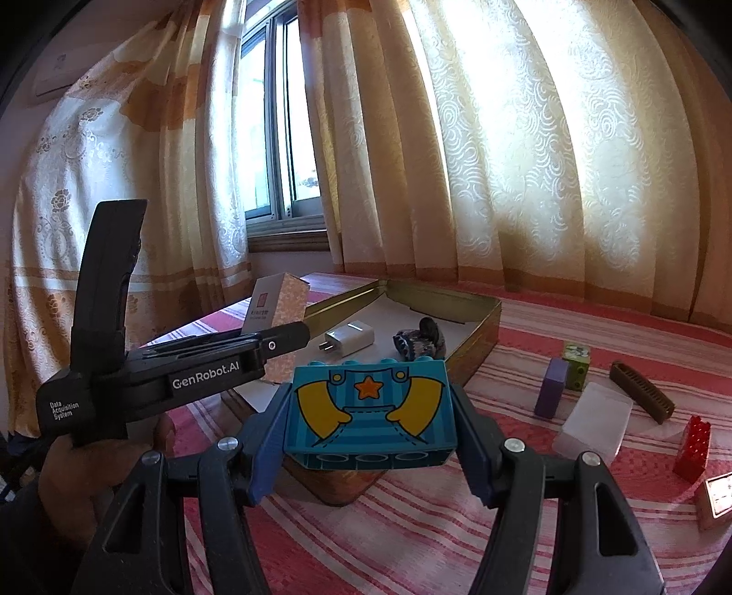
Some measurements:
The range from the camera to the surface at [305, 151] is 85.0 cm.
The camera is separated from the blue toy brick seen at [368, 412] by 9.7 cm.
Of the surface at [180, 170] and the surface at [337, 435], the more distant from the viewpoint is the surface at [180, 170].
